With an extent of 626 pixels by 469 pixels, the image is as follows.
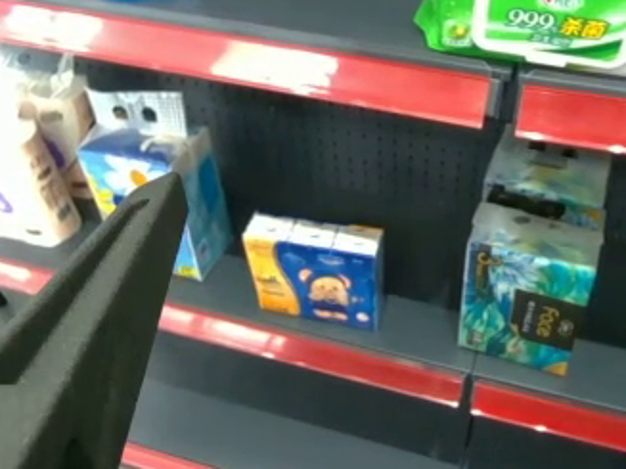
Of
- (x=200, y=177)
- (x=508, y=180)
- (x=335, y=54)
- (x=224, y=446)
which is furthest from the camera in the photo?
(x=224, y=446)

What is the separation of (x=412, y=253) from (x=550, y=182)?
237 millimetres

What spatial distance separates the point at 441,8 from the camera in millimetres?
456

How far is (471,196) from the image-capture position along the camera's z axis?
86.6 cm

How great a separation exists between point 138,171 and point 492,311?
436 mm

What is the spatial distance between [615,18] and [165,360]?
3.172ft

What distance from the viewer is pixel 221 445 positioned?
3.394 ft

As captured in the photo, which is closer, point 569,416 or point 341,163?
point 569,416

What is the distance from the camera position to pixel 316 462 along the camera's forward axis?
3.309 feet

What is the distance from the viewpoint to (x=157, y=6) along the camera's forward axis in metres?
0.56

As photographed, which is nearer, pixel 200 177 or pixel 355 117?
pixel 200 177

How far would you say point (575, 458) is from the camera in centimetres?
96.9

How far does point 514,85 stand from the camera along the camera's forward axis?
46.8 cm

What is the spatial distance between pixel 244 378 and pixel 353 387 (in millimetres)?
193

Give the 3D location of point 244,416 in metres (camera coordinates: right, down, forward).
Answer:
(-0.110, 0.304, 1.074)

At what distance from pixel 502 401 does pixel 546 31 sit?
17.24 inches

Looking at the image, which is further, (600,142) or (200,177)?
(200,177)

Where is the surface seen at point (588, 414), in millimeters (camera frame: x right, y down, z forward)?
(310, 202, 675)

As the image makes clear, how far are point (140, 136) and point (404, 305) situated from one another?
382mm

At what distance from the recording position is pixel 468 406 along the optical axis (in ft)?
2.38

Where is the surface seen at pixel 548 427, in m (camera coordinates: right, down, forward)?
(0.269, 0.221, 0.693)

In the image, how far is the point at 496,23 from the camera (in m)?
0.44

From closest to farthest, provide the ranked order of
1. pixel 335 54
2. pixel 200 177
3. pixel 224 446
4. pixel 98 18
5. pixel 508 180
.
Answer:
1. pixel 335 54
2. pixel 98 18
3. pixel 508 180
4. pixel 200 177
5. pixel 224 446
